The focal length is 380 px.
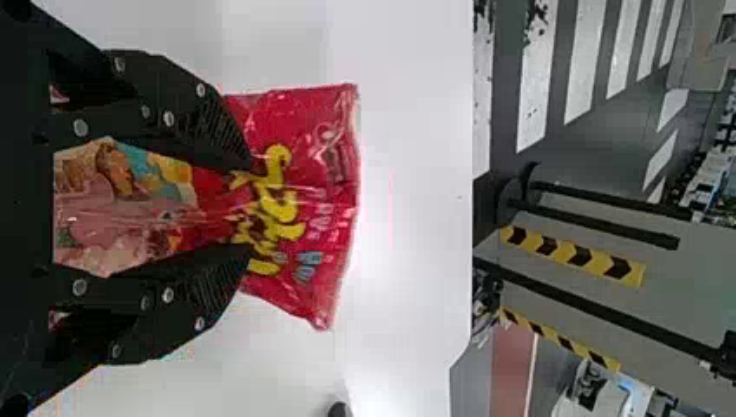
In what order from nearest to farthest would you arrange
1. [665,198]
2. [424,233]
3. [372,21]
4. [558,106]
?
[372,21] → [424,233] → [558,106] → [665,198]

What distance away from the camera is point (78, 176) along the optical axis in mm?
227

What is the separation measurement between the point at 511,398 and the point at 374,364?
379.8 centimetres

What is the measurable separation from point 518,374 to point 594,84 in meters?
2.69

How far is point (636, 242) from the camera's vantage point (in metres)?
2.19

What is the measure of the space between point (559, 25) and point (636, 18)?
1638 millimetres

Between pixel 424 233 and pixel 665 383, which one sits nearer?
pixel 424 233

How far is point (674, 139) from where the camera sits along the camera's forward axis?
6590 mm

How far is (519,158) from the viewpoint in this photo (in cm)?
237.9

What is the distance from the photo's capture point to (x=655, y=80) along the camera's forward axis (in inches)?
174.69

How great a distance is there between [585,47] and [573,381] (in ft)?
17.00

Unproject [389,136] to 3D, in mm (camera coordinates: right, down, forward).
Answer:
(23, -76, 405)

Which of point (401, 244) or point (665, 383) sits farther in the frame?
point (665, 383)

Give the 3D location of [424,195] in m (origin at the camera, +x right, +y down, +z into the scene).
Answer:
(0.071, -0.014, 0.476)

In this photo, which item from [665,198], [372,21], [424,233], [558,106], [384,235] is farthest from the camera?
[665,198]

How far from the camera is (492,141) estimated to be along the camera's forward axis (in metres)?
2.08

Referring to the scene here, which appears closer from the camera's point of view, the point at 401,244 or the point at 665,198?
the point at 401,244

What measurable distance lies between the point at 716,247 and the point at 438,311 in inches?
92.86

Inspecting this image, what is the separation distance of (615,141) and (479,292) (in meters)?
2.70

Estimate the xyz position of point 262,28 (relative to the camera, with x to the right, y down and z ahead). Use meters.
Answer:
(-0.079, -0.133, 0.280)

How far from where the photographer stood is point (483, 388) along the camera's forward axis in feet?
9.71

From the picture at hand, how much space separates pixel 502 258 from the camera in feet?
8.17

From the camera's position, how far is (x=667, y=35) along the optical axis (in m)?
4.26
